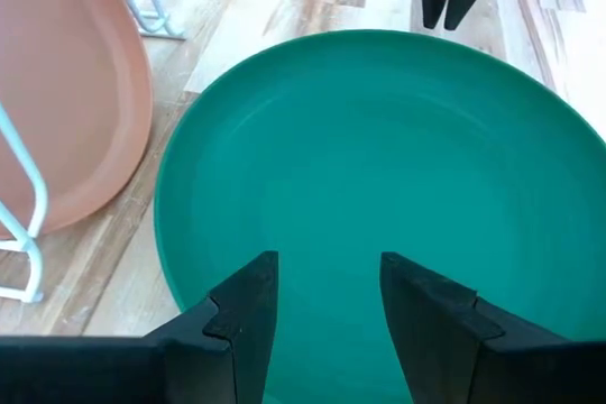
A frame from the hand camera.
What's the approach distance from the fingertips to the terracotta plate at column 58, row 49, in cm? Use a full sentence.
Moving straight along its axis, the tool tip reaches the level of the terracotta plate at column 58, row 49 after 14.6 centimetres.

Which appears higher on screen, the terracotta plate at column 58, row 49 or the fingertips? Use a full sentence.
The terracotta plate at column 58, row 49 is higher in the camera image.

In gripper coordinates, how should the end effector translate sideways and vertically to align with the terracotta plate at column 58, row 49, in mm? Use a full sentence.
In the gripper's own frame, pointing the fingers straight at the terracotta plate at column 58, row 49 calls for a shift of 158 millimetres left and 70 millimetres up.

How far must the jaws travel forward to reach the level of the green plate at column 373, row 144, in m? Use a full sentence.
Measured along the approach axis, the fingertips are short of the green plate at column 373, row 144 by 0.161 metres.

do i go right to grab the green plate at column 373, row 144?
Yes

